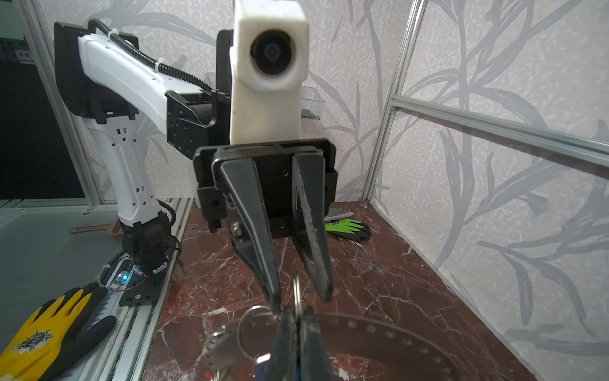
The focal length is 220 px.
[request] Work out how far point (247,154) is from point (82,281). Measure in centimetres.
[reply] Approximately 59.9 centimetres.
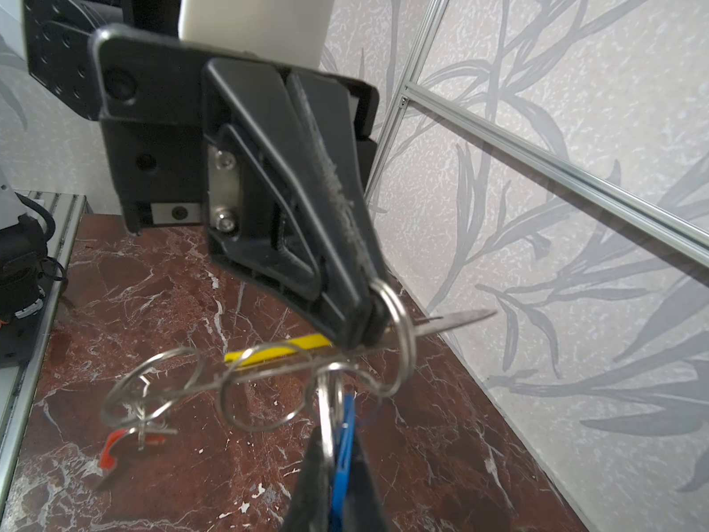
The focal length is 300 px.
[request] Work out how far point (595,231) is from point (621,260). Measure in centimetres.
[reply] Approximately 5.3 centimetres.
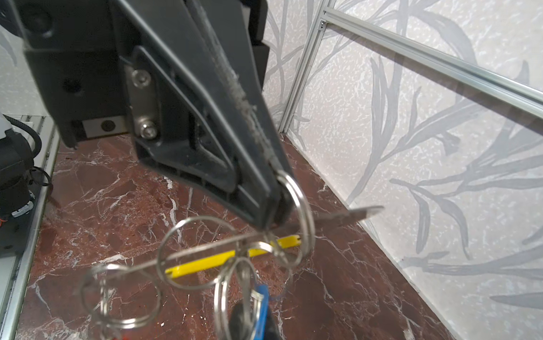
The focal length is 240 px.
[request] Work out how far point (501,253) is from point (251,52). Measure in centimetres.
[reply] Approximately 61.5 centimetres.
